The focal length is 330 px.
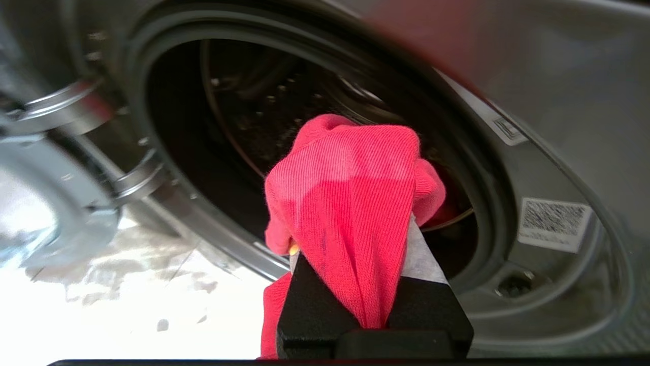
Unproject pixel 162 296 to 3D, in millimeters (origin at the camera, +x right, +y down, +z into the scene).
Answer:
(-453, 314, 902)

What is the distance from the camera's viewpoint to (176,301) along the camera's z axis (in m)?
0.895

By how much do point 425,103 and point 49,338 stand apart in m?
1.128

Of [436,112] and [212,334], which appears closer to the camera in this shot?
[436,112]

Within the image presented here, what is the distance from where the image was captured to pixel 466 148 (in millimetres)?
203

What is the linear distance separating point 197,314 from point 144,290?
0.570 feet

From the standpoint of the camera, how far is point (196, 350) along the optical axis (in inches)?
32.77

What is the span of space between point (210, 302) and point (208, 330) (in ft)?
0.238

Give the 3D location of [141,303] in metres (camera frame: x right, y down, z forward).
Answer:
(-0.509, 0.332, 0.895)

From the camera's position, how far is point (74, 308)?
2.917ft

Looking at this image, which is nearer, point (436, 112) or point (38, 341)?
point (436, 112)

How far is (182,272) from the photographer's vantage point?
92.7cm

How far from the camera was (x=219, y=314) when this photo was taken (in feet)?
2.884

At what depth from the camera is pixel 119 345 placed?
33.25 inches

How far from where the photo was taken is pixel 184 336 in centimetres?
85.2

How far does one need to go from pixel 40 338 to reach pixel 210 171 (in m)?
0.830

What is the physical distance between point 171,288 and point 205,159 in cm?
62.9

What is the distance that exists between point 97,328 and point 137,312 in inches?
4.24

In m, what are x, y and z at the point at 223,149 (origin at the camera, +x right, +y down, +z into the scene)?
(-0.146, -0.048, 0.466)

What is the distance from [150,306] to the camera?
35.03 inches
